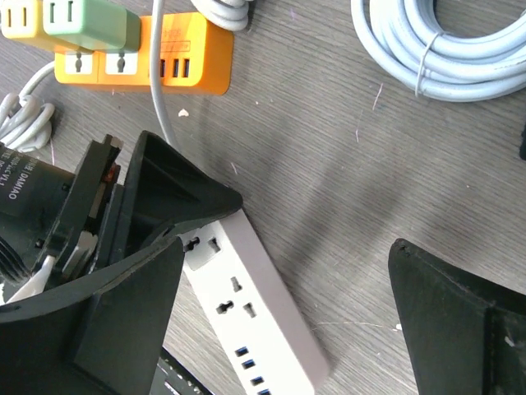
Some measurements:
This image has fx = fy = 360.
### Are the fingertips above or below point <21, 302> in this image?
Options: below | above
above

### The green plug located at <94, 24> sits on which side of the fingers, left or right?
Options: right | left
left

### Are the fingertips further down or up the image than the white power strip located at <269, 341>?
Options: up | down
up

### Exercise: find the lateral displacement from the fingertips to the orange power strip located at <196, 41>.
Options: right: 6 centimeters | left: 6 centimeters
left: 6 centimeters

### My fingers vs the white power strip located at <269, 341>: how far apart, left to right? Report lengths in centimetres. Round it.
left: 1 centimeter

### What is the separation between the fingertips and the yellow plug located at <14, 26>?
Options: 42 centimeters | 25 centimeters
25 centimeters

